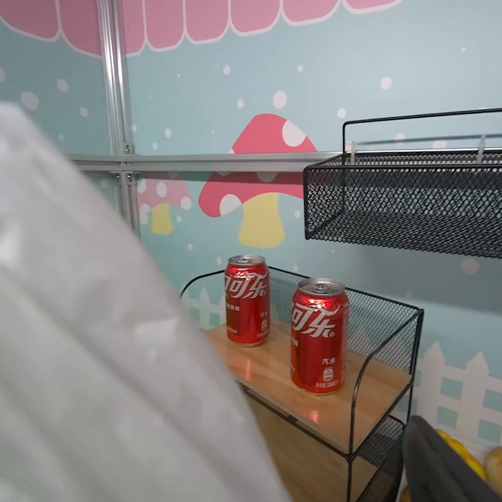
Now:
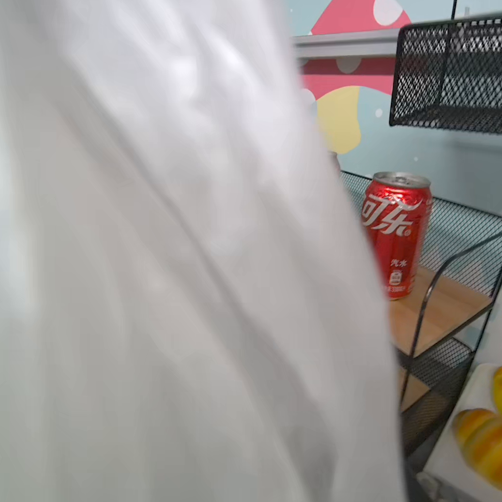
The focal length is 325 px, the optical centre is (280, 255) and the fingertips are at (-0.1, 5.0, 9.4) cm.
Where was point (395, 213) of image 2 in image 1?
[319, 319]
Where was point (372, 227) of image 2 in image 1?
[301, 332]
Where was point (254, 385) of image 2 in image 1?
out of view
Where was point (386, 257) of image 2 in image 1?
[318, 357]
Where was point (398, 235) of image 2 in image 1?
[325, 337]
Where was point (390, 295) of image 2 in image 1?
[326, 390]
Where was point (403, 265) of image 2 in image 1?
[333, 362]
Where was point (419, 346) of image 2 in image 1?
[355, 441]
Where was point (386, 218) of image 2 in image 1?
[313, 324]
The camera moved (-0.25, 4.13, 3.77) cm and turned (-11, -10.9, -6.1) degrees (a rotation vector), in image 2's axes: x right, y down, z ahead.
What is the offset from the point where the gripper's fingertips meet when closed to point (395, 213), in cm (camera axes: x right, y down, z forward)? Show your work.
Match in image 1: (319, 319)
Lens distortion: small, but non-square pixels can throw off triangulation
Depth by eye ≈ 30.0 cm
Right of the camera ≈ 10.6 cm
Down from the camera ≈ -3.6 cm
From the fingertips = (right, down, depth) − fingertips = (10.6, -3.6, 30.0) − (-0.1, 5.0, 9.4) = (10.7, -8.6, 20.6) cm
Between the fingers? no
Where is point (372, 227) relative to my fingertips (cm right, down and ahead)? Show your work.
Match in image 1: (301, 332)
Lens distortion: small, but non-square pixels can throw off triangulation
Depth by eye ≈ 31.8 cm
Right of the camera ≈ 8.9 cm
Down from the camera ≈ -2.5 cm
From the fingertips = (right, down, depth) − fingertips = (8.9, -2.5, 31.8) − (-0.1, 5.0, 9.4) = (9.0, -7.5, 22.4) cm
Between the fingers? no
